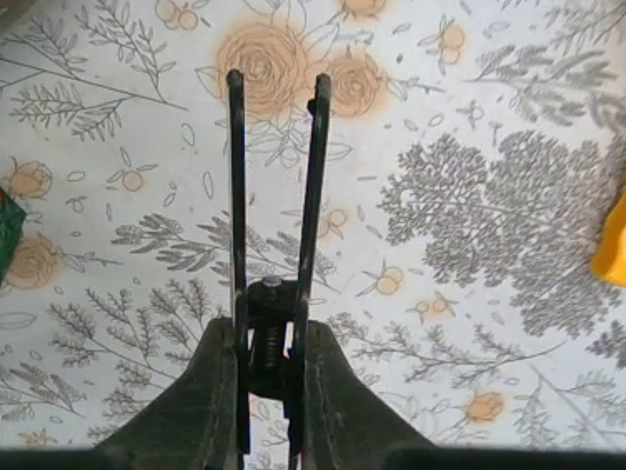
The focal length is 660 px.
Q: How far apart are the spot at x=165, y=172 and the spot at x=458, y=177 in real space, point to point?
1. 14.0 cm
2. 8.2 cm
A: 1.
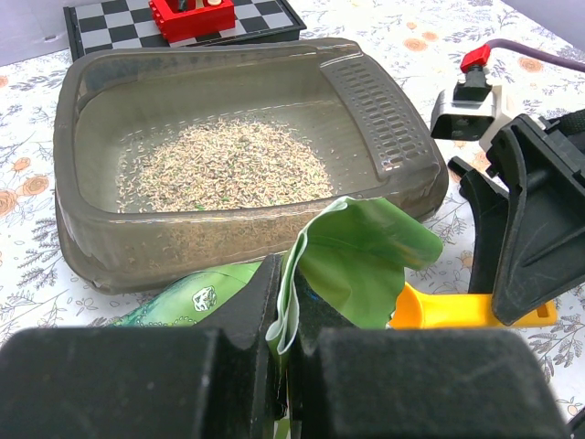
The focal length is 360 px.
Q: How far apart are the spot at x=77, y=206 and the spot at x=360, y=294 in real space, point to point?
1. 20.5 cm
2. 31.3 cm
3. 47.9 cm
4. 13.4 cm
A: 1.
